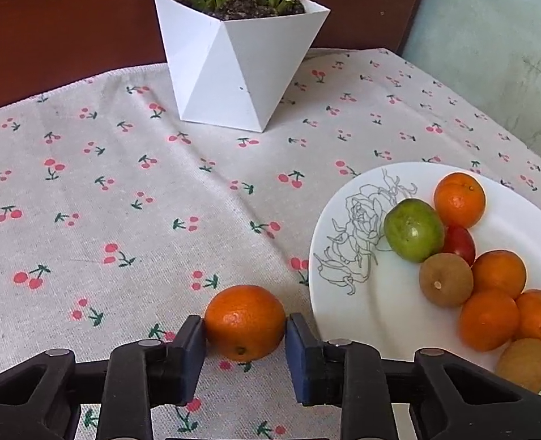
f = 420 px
The depth at pixel (x=353, y=271) is 7.7 inches.
In the depth comparison of pixel (x=277, y=142) and pixel (x=133, y=228), the closer one is pixel (x=133, y=228).
Pixel (x=418, y=297) appears at a camera distance of 7.9 inches.
The photo places pixel (x=447, y=169) at a depth of 10.4 inches.
The depth at pixel (x=539, y=397) is 2.6 inches.
From the lens, pixel (x=535, y=198) is about 11.4 inches away.
